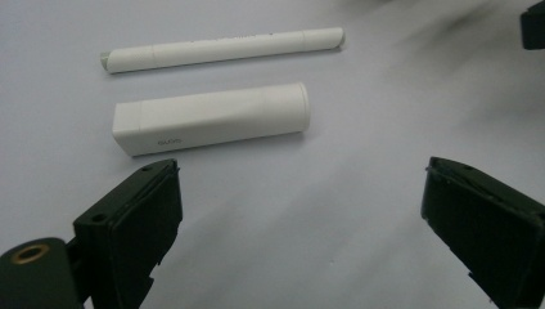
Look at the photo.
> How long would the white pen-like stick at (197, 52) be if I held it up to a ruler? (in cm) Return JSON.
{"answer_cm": 14.3}
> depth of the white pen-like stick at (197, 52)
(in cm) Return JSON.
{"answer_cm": 16.2}
